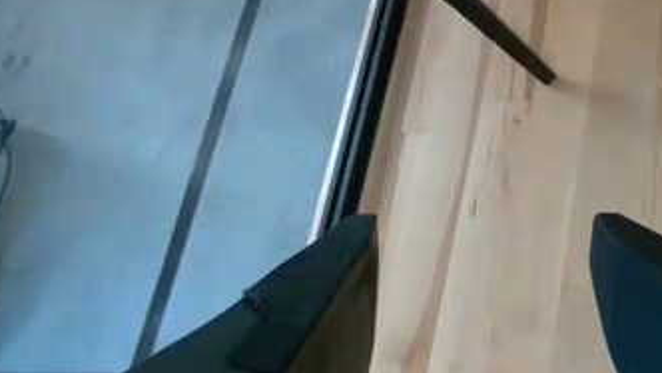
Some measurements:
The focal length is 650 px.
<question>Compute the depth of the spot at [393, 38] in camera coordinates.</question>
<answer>574 millimeters</answer>
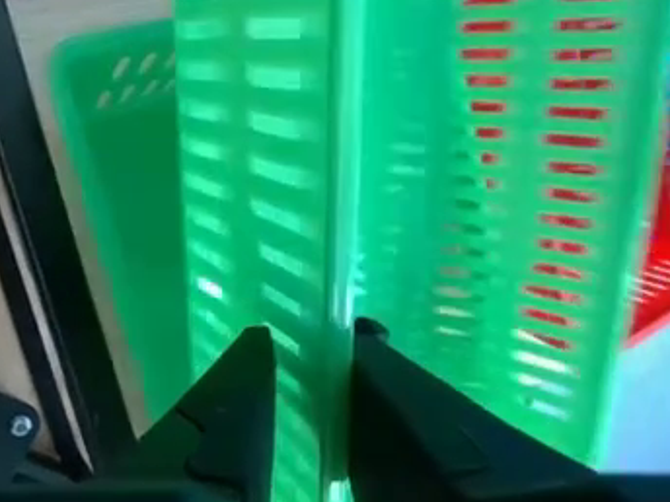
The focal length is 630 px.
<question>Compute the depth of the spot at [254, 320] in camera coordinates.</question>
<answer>115 millimeters</answer>
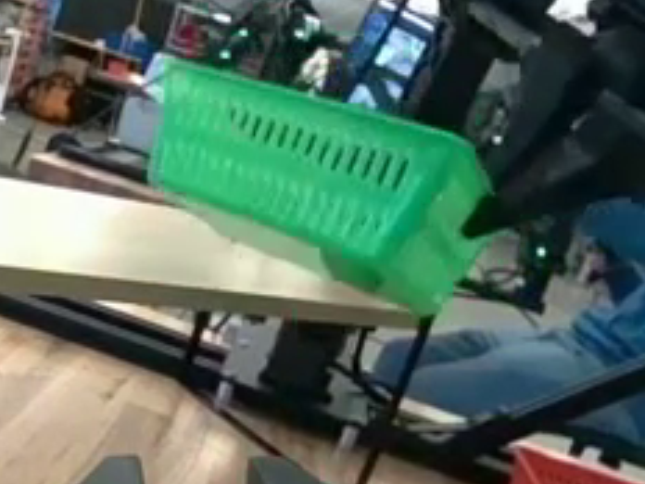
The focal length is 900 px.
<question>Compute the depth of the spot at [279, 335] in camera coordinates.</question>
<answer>748 millimeters</answer>
